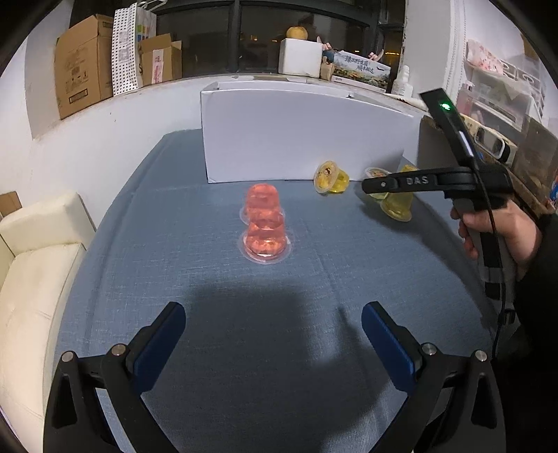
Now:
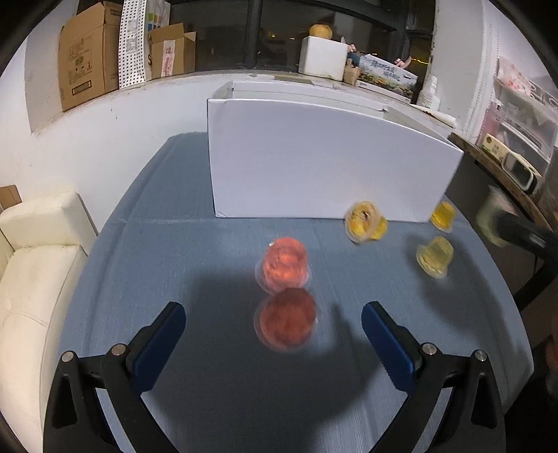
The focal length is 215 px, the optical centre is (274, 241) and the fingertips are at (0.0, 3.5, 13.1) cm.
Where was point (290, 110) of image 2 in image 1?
[270, 96]
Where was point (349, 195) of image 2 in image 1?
[314, 158]
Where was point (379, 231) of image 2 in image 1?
[342, 185]
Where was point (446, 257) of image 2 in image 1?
[407, 201]
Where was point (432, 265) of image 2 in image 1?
[395, 209]
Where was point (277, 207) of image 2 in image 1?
[257, 172]
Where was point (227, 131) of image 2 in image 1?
[215, 114]
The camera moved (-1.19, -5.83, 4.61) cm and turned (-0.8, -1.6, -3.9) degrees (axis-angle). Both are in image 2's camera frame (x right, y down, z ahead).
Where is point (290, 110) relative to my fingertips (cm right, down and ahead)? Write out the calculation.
Same point in image 1: (270, 96)
Lens distortion: too large to triangulate
Depth ≈ 14.1 cm
Right of the camera ≈ 1.2 cm
Down from the camera ≈ -9.9 cm
Offset = (right, down, depth) - fingertips = (1.2, -9.9, 14.1) - (0.0, 3.5, 13.1) = (1.2, -13.4, 1.0) cm
Between the fingers? no
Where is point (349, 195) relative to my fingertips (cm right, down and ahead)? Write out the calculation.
Same point in image 1: (314, 158)
Lens distortion: too large to triangulate
Depth ≈ 20.9 cm
Right of the camera ≈ 7.7 cm
Down from the camera ≈ -4.8 cm
Offset = (right, down, depth) - fingertips = (7.7, -4.8, 20.9) - (0.0, 3.5, 13.1) = (7.7, -8.3, 7.8) cm
Between the fingers? no
